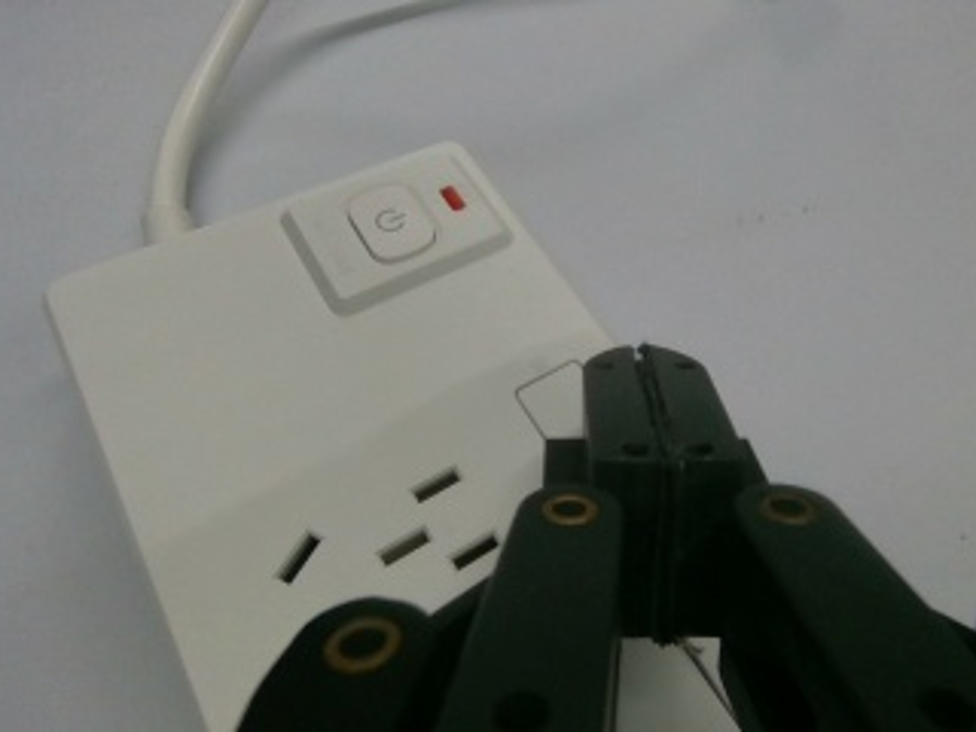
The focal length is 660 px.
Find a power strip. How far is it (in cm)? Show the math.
Position in the image: (324, 352)
Opposite edges: (125, 511), (601, 331)
Apparent size = √((601 - 125)² + (511 - 331)²) = 509 px
Real size ≈ 8.4 cm
Depth = focal length × real size / apparent size = 660 × 8.4 / 509 = 10.9 cm
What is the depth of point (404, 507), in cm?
10.6
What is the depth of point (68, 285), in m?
0.119
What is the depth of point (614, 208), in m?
0.176
